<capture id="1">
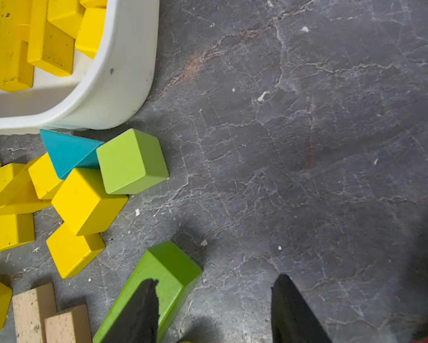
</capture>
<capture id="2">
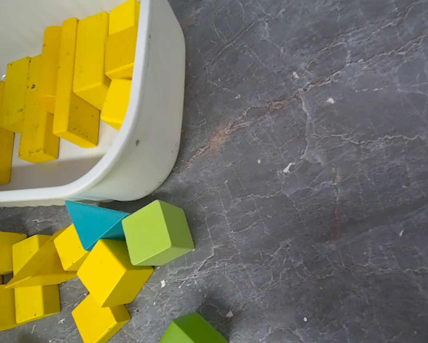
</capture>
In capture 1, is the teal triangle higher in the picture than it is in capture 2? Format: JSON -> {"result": "yes"}
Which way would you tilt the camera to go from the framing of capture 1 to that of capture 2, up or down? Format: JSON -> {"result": "up"}
